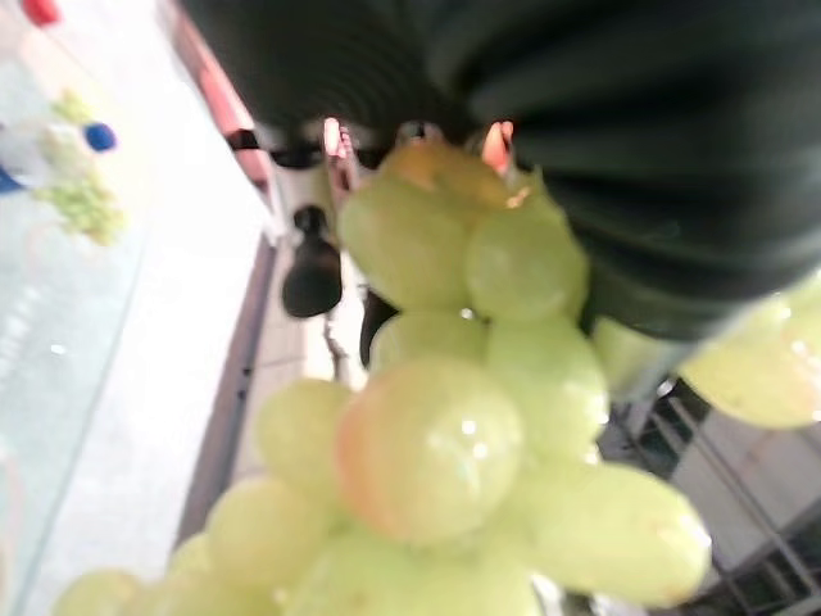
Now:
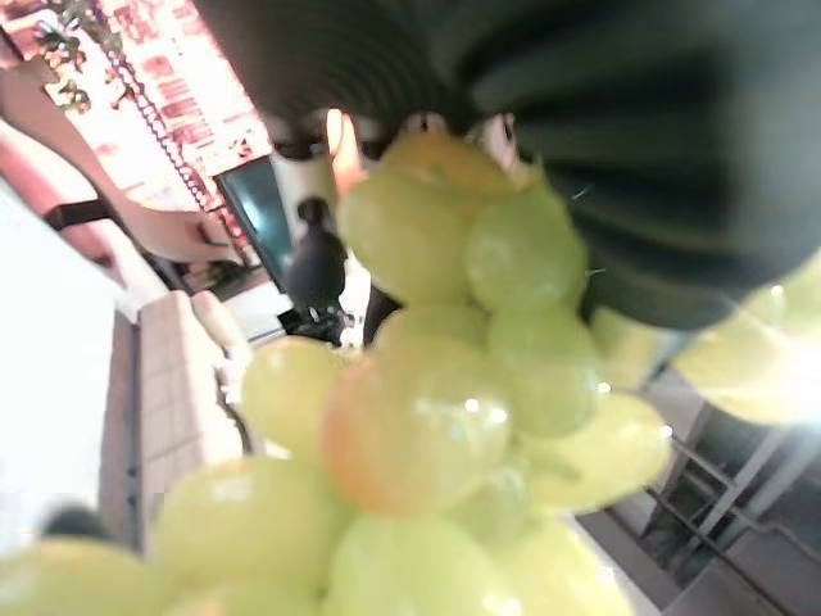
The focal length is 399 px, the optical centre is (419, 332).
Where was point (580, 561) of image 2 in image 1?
out of view
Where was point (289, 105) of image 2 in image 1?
on the gripper
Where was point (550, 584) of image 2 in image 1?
out of view
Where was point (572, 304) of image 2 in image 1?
moved
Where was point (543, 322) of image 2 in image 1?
moved
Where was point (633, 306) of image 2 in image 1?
on the gripper
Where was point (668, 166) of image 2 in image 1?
on the gripper
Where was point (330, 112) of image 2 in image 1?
on the gripper
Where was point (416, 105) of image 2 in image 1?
on the gripper
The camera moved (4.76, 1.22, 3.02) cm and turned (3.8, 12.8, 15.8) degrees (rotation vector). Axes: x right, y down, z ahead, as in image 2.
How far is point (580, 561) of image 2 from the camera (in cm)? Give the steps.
Same point in image 1: out of view, so can't triangulate
Depth ≈ 7.4 cm
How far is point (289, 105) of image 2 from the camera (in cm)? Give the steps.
Same point in image 1: it moves with the camera, so can't triangulate
Depth ≈ 7.7 cm
